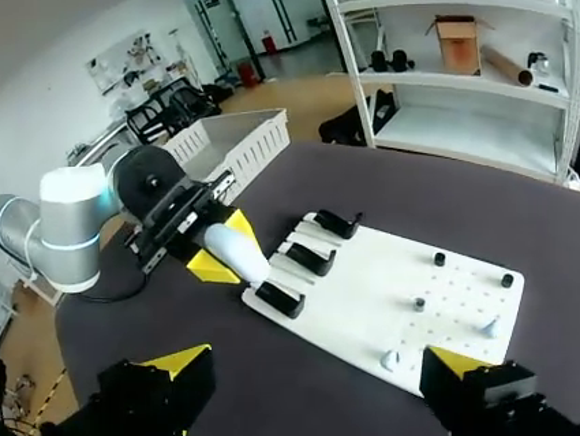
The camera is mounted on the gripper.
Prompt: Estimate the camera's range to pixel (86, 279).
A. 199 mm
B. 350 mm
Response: B

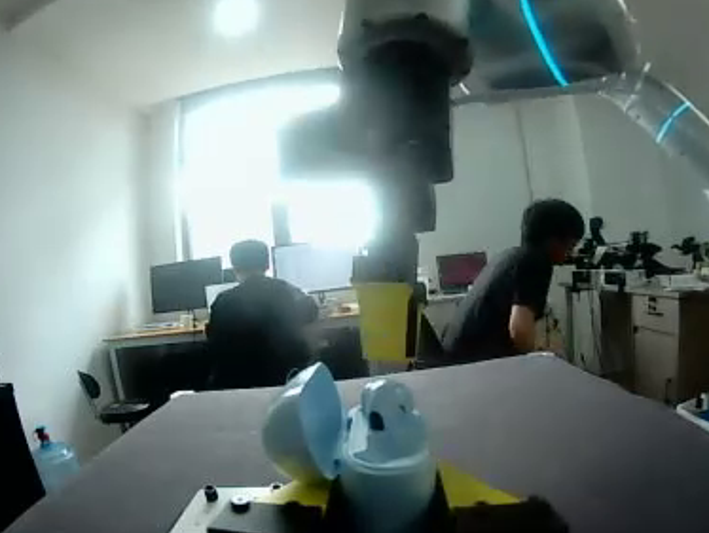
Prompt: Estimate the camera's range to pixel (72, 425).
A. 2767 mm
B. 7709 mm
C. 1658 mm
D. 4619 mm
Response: C

